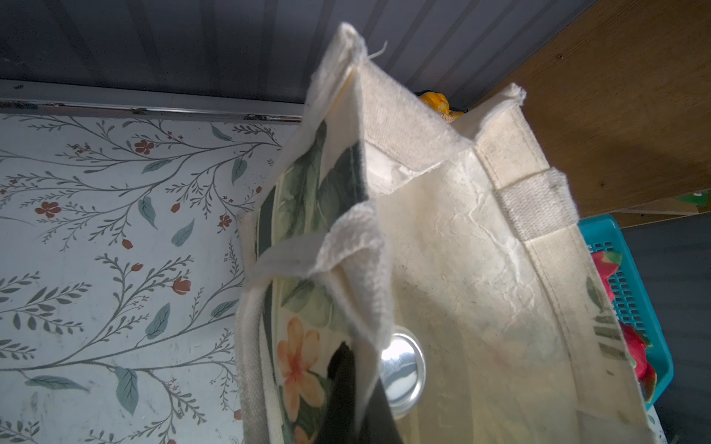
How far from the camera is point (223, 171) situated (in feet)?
0.971

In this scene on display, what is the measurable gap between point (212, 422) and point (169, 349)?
0.254 feet

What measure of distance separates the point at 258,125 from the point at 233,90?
0.193ft

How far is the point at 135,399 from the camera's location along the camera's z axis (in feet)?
0.723

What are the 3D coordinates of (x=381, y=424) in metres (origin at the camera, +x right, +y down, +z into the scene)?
(0.006, 0.047, 0.062)

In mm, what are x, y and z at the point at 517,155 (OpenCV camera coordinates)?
(102, -40, 158)

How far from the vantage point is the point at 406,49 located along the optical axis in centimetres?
33.8

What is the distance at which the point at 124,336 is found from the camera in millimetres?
227

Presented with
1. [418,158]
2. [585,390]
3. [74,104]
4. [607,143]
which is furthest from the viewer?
[607,143]

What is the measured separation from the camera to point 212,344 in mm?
252

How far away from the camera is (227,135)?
308mm

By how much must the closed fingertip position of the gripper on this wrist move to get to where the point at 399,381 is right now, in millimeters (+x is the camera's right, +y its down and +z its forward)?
(30, 50, 75)

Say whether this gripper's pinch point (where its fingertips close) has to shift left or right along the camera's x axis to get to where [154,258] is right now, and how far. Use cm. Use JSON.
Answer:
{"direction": "left", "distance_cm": 20.1}

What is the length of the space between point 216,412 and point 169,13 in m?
0.357

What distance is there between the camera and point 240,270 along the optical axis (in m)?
0.279

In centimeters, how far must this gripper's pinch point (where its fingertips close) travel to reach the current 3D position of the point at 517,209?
14.9

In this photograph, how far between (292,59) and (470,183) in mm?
268

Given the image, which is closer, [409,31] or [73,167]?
[73,167]

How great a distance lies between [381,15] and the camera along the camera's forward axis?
0.284 m

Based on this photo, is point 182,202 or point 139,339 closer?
point 139,339

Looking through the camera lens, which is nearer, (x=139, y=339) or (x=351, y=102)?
(x=351, y=102)

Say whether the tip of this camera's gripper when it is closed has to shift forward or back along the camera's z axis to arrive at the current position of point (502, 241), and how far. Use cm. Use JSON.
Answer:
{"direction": "forward", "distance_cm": 8.9}

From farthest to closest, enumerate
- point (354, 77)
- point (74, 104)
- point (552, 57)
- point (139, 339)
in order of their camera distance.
point (552, 57), point (74, 104), point (139, 339), point (354, 77)

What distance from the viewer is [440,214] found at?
0.186m

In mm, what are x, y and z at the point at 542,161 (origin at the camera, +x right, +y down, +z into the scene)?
(122, -37, 163)

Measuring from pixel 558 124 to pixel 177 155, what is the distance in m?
0.518

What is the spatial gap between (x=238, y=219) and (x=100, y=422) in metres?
0.196
